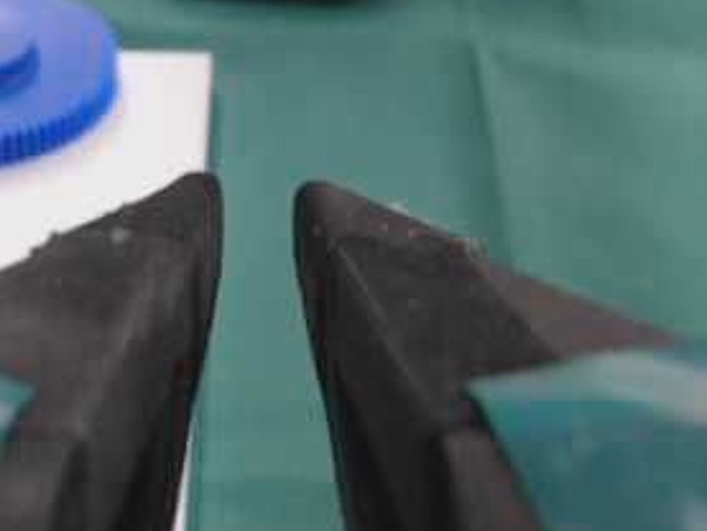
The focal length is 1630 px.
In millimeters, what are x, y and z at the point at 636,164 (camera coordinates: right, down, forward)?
(101, -36, 589)

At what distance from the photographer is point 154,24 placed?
0.64 metres

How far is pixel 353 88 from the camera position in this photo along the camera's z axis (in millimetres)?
618

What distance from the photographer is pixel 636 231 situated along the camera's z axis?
1.825ft

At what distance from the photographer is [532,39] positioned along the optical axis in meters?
0.65

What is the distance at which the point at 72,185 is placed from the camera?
555mm

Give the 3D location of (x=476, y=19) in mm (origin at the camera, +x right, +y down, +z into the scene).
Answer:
(50, -100, 659)

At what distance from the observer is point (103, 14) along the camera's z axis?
0.64 m

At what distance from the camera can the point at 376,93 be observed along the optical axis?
617mm

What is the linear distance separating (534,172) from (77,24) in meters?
0.18

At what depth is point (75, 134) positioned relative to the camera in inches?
22.67

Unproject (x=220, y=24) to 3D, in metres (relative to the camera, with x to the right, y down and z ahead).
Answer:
(-0.053, -0.097, 0.645)

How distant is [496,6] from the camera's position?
0.67m
